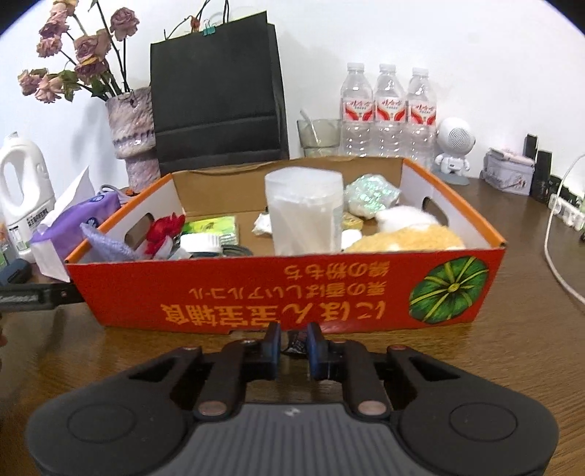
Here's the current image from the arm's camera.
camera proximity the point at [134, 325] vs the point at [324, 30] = The point at [134, 325].
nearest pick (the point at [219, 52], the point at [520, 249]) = The point at [520, 249].
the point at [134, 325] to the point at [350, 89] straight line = 50.6 centimeters.
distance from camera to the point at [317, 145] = 49.3 centimeters.
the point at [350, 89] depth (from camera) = 43.1 centimeters.
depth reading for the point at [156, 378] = 7.0 centimeters.
